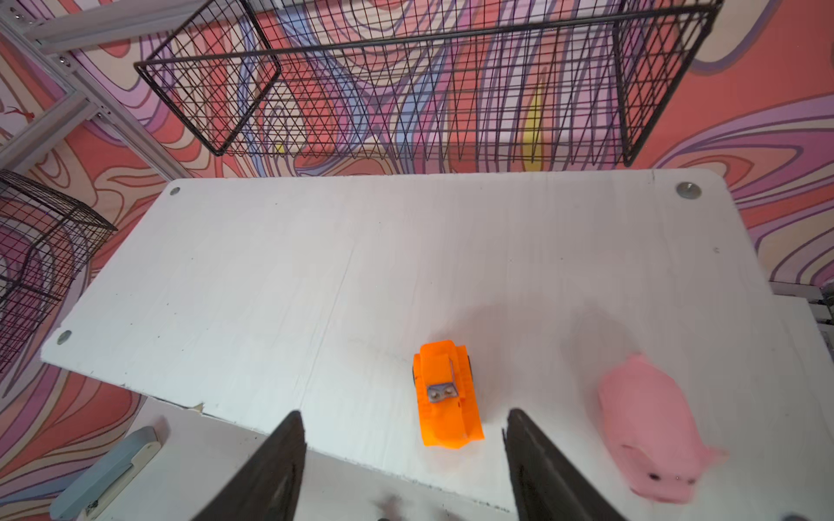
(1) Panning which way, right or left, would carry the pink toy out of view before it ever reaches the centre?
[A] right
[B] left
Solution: [B]
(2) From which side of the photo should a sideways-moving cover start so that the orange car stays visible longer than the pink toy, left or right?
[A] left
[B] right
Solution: [B]
